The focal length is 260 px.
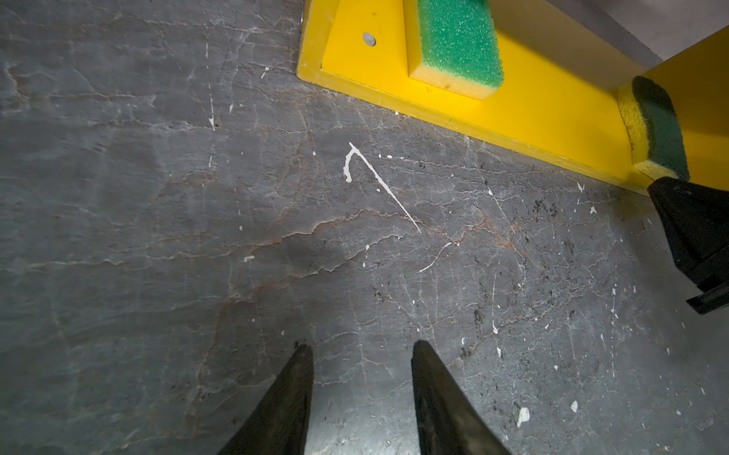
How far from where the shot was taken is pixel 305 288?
13.0 cm

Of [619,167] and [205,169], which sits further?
[619,167]

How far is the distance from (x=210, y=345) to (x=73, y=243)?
0.212 feet

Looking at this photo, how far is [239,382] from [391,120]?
0.164m

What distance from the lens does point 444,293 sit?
0.529 ft

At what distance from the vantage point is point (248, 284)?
120 millimetres

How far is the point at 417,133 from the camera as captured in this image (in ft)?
0.608

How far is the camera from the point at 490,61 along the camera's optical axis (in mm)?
184

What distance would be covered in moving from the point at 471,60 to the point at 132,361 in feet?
0.781

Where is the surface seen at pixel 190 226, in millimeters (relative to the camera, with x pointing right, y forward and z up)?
(-80, 117, -4)

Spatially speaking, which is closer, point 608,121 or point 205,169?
point 205,169

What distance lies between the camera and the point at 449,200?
0.597 feet

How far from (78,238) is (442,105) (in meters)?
0.208

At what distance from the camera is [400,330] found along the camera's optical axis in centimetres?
14.4

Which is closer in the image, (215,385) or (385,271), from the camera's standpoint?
(215,385)

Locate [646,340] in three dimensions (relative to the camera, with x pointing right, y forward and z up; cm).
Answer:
(25.9, 23.4, -10.7)

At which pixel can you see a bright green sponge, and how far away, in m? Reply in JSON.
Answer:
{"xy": [459, 43], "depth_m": 0.175}

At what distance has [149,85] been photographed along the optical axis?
0.409 ft
